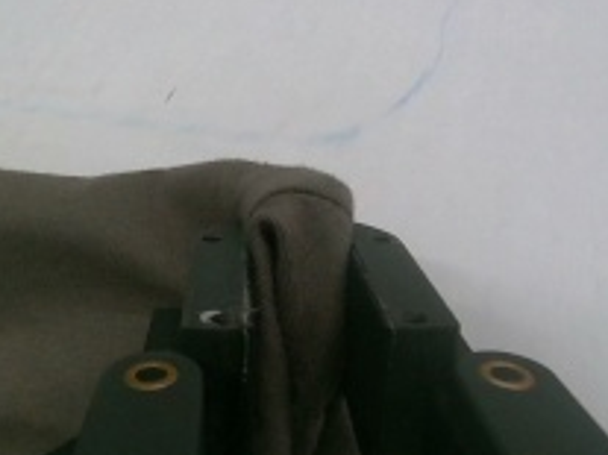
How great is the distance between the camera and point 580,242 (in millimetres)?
141

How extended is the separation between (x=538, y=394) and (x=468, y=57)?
5.05 inches

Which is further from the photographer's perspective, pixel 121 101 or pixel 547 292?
pixel 121 101

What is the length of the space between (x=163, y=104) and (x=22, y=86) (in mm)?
60

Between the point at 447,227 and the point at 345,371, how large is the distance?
65mm

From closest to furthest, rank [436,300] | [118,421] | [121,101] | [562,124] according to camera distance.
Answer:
[118,421]
[436,300]
[562,124]
[121,101]

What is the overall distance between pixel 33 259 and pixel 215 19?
11.2cm

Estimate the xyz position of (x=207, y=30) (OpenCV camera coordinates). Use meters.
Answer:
(-0.033, -0.065, 0.211)

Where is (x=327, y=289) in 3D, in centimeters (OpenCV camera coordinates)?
(0.3, 0.9, 9.4)

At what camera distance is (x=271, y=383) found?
3.54 inches

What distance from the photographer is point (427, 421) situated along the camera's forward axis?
7.7 centimetres

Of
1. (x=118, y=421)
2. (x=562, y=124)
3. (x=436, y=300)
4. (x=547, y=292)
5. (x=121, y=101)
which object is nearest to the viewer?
(x=118, y=421)

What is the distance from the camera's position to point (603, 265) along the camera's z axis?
0.450 ft

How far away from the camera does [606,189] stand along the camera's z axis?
0.147 meters

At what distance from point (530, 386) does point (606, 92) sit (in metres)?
0.116

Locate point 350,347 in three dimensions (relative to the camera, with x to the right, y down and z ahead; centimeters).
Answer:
(0.6, 1.7, 9.1)

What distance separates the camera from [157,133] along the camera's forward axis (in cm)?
18.7

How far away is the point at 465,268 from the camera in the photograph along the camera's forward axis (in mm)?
143

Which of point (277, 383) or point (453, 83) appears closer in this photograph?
point (277, 383)

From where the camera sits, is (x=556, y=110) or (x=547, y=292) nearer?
(x=547, y=292)

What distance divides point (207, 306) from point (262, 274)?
16 millimetres

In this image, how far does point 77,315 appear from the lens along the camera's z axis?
13.7 centimetres

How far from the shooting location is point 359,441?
8.5 centimetres
